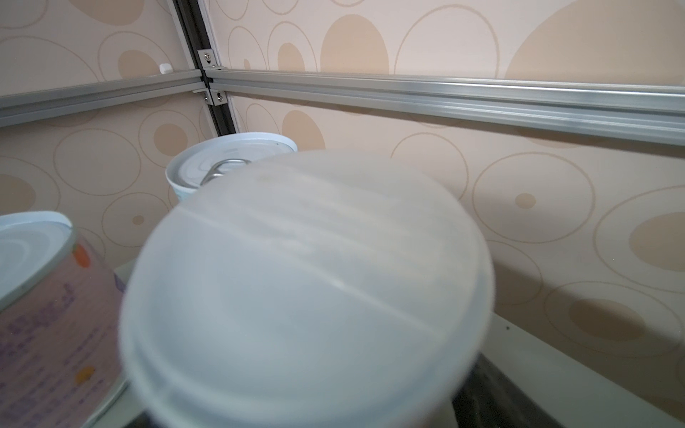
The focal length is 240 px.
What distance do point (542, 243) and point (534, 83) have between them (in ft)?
0.541

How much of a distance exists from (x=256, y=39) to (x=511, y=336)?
45.9cm

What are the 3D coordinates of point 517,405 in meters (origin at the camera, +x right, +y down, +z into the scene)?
(0.044, 0.046, 0.060)

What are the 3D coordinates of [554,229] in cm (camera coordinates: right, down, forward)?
(22.5, 1.9, 25.4)

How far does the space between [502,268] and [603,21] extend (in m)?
0.243

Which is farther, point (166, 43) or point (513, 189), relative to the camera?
point (166, 43)

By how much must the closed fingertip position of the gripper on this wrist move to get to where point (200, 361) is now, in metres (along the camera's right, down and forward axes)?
(-0.040, -0.009, -0.024)

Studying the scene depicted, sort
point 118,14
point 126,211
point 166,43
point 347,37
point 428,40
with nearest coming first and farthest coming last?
point 428,40
point 347,37
point 118,14
point 166,43
point 126,211

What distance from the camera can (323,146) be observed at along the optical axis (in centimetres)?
40.1

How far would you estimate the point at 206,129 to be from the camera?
511mm

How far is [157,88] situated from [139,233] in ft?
0.847

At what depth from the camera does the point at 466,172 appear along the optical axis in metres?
0.281

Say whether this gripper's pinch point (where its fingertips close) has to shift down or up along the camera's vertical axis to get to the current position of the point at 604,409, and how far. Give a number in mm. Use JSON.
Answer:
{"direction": "down", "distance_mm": 22}

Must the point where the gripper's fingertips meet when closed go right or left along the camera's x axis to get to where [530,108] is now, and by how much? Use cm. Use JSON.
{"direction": "right", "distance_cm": 15.7}

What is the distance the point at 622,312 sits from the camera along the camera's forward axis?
0.827 ft

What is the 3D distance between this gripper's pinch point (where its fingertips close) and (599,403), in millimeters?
106

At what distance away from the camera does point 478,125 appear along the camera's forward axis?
25.0 cm

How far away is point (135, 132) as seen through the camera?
419mm

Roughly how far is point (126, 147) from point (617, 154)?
645 mm

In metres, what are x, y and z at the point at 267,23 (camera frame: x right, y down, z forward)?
(-0.110, -0.257, 0.350)

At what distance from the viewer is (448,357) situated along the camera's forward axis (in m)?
0.081

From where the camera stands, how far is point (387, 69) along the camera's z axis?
275 millimetres

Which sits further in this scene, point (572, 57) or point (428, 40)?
point (428, 40)

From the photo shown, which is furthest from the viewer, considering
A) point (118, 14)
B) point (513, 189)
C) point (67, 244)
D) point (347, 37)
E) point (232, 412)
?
point (118, 14)

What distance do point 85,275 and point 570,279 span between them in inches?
15.75

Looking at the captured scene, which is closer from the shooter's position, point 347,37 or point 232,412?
point 232,412

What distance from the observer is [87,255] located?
0.100 metres
